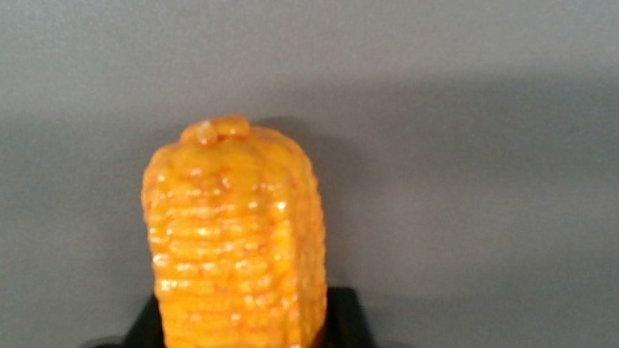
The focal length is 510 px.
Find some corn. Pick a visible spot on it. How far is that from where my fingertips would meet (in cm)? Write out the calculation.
Where the fingertips would meet: pixel (258, 315), depth ≈ 16.4 cm
Corn: pixel (231, 201), depth ≈ 10.9 cm
Forward = object depth − fingertip depth = 10.9 − 16.4 = -5.5 cm
Right of the fingertips ≈ -0.2 cm
Down from the fingertips ≈ -4.5 cm
Straight-line distance = √(forward² + right² + down²) = √((-5.5)² + (-0.2)² + (-4.5)²) = 7.1 cm
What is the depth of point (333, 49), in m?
0.14
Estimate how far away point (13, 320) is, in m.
0.16
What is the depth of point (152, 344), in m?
0.13
